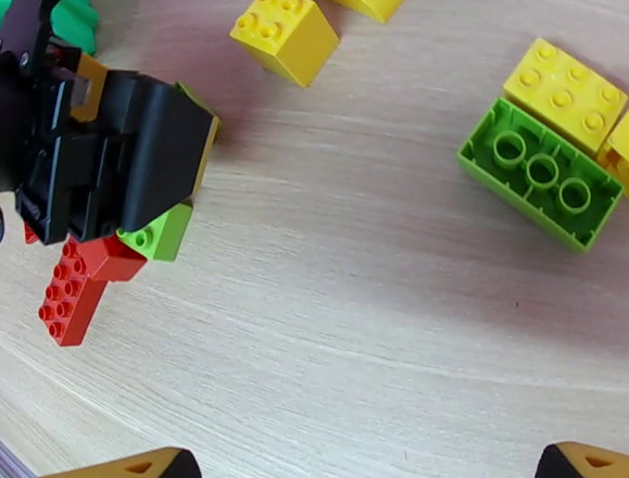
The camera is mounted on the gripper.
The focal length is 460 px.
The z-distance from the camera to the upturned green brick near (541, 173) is 0.16 metres.
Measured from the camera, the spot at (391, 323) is 0.19 metres away.
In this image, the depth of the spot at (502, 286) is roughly 0.18 metres.
